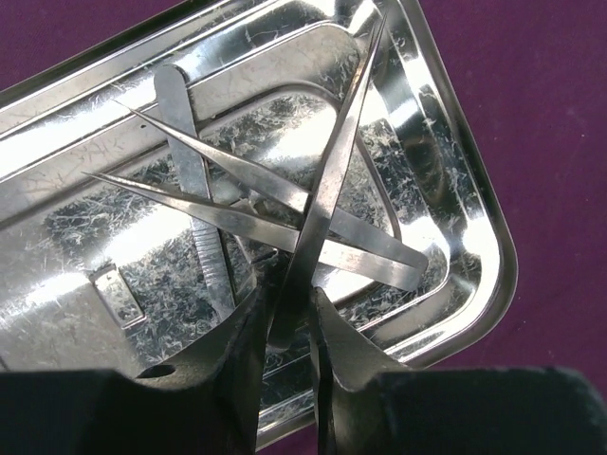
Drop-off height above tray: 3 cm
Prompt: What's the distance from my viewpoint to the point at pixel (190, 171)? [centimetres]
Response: 14.4 centimetres

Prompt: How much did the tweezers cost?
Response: I can't tell their price from a photo.

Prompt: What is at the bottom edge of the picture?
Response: It's a pair of dark gripper fingers.

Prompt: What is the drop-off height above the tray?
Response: The drop-off height above the tray is 3 cm.

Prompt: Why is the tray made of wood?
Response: It isn't; it looks like shiny metal.

